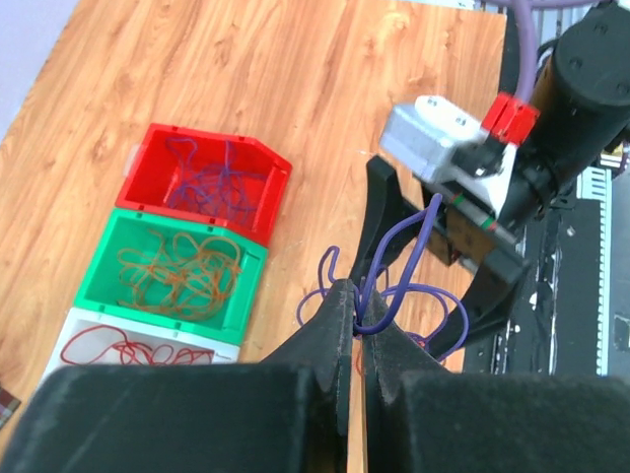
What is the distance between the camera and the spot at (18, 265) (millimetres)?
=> 619
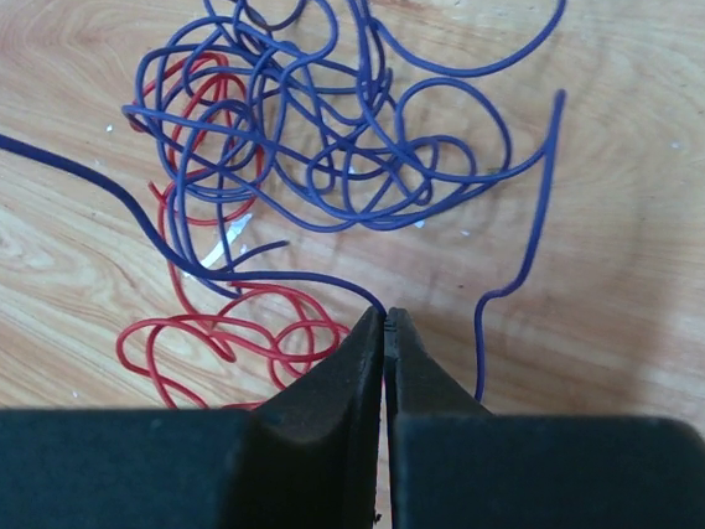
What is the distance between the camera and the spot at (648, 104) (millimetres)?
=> 124
